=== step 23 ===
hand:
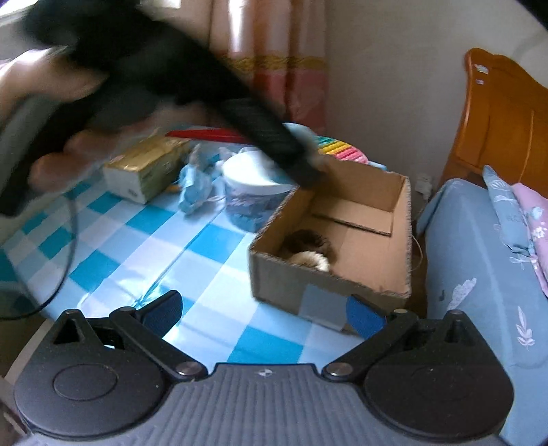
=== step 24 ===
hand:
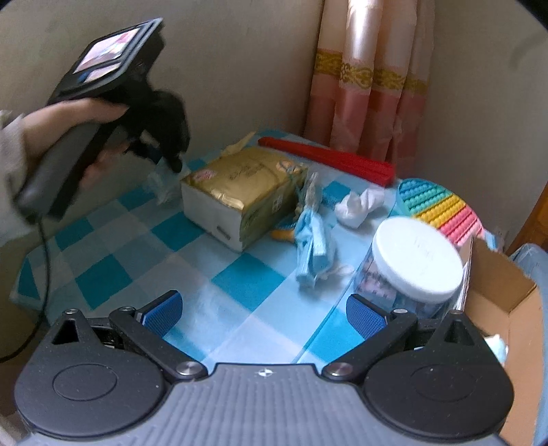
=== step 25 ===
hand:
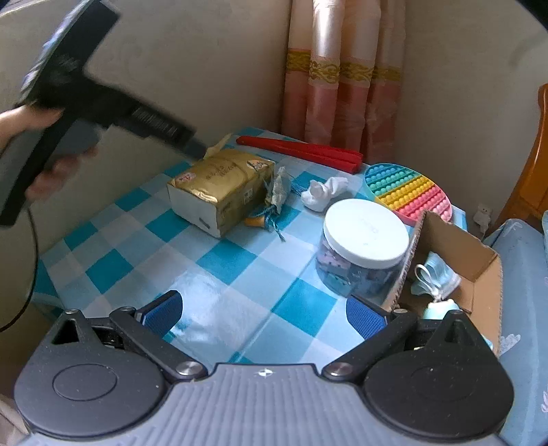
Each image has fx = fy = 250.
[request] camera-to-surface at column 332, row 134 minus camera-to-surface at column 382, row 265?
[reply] 44.0 cm.
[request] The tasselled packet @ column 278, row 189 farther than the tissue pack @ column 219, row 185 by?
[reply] 5.2 cm.
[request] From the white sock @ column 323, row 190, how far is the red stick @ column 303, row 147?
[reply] 18.8 cm.
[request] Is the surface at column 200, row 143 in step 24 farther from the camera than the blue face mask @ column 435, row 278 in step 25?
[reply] Yes.
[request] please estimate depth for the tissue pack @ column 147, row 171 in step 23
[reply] 33.8 cm.
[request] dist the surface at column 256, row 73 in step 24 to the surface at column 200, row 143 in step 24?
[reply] 19.2 cm.
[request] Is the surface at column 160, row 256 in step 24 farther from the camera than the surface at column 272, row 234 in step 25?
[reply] No.
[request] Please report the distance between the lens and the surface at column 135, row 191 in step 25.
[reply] 41.5 cm.
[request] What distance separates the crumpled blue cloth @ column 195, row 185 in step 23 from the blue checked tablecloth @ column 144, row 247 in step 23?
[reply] 10.6 cm.
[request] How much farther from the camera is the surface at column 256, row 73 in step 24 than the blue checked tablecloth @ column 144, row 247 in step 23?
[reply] 15.3 cm.
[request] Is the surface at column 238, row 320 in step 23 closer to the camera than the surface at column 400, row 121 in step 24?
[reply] Yes.
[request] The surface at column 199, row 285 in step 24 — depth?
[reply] 24.3 cm.
